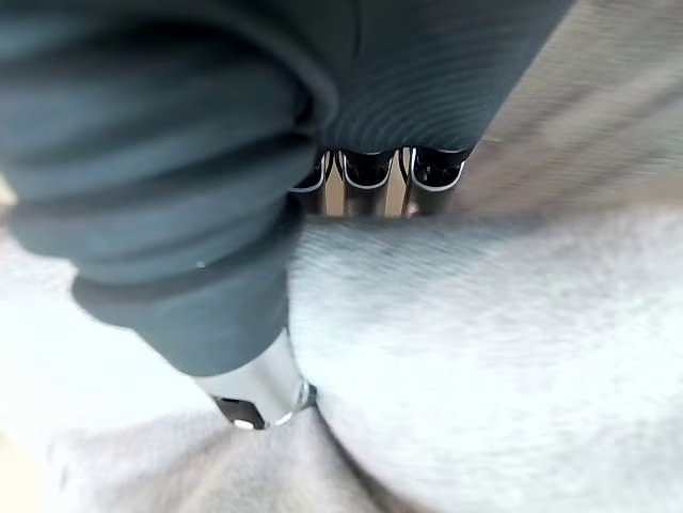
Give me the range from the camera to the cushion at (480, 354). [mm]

approx. 92 millimeters

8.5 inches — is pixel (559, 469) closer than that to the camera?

yep

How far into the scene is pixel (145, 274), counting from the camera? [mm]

approx. 62 millimeters

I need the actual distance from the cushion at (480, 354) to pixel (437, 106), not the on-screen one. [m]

approx. 0.066 meters

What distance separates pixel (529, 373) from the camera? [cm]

approx. 8.9 centimeters

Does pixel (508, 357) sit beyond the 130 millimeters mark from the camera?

nope

